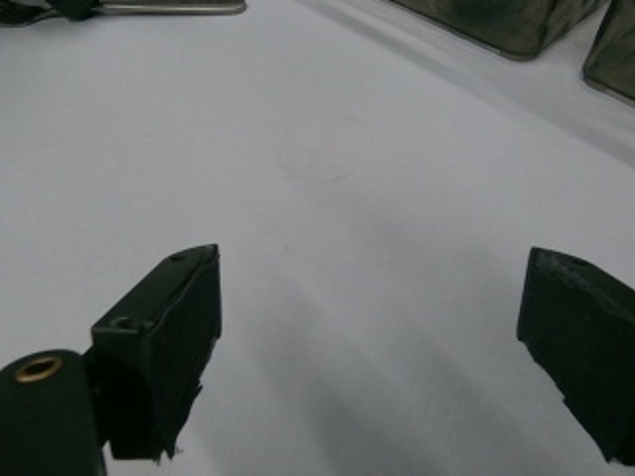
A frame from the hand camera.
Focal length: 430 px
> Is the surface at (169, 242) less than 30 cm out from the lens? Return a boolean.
true
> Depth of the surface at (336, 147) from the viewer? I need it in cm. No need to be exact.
18 cm
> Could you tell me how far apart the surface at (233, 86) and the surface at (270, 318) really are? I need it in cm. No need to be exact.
13 cm
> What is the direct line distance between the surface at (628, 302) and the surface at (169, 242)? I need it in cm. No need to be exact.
14 cm
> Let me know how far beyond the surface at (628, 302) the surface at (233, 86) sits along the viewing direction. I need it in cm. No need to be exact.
14 cm
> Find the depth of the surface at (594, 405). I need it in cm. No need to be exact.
7 cm
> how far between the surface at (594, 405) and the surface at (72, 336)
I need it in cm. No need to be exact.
15 cm
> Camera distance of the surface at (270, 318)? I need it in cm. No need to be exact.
14 cm
